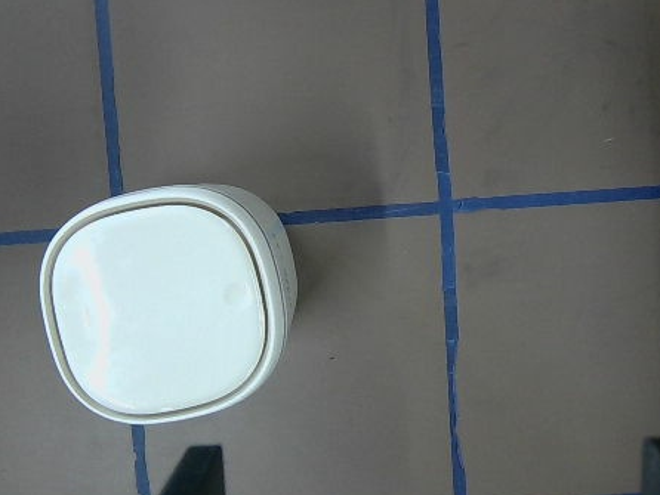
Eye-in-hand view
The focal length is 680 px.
Query: Less than 230 mm from the camera: is that where point (495, 478) is?
Result: no
Query: How far is point (483, 117) from me, looking through this camera? Reply in plain English.
Result: The estimated depth of point (483, 117) from the camera is 487 mm.
Query: Let me check the distance from point (0, 170) to point (554, 37). Reply in plain English.
Result: The real-world distance between point (0, 170) and point (554, 37) is approximately 415 mm.
Query: Point (308, 472) — depth? Reply in plain English.
Result: The depth of point (308, 472) is 534 mm.
Query: From where this photo was taken, how far away is point (617, 405)? Reply in plain English.
Result: From the lens, point (617, 405) is about 511 mm away.
Query: In three-dimensional space, how far apart are point (617, 405) and point (483, 117)? Reply in plain English.
Result: In the real scene, point (617, 405) and point (483, 117) are separated by 241 mm, point to point.
Query: What's the camera's distance to point (0, 170)? Reply in plain English.
Result: The camera is separated from point (0, 170) by 517 mm.
